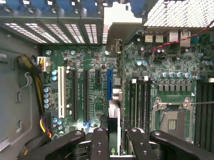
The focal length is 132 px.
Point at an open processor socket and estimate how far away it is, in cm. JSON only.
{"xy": [172, 121], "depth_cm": 24.0}
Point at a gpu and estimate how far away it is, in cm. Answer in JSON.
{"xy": [114, 123], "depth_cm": 12.5}
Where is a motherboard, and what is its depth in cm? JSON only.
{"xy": [94, 60], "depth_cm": 22.9}
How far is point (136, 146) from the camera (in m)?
0.083
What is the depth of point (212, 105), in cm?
24.1
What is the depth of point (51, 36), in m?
0.176
